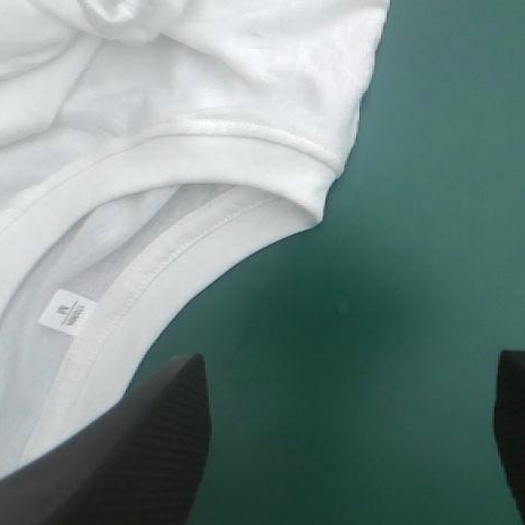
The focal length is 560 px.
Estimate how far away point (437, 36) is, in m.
0.24
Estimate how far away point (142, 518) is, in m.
0.09
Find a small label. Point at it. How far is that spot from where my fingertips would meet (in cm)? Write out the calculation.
Where the fingertips would meet: pixel (346, 393), depth ≈ 12.2 cm
Small label: pixel (68, 312), depth ≈ 22.3 cm
Forward = object depth - fingertip depth = 22.3 - 12.2 = 10.1 cm
Right of the fingertips ≈ -10.8 cm
Down from the fingertips ≈ -0.6 cm
Distance = √(forward² + right² + down²) = √(10.1² + (-10.8)² + (-0.6)²) = 14.8 cm
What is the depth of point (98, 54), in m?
0.23
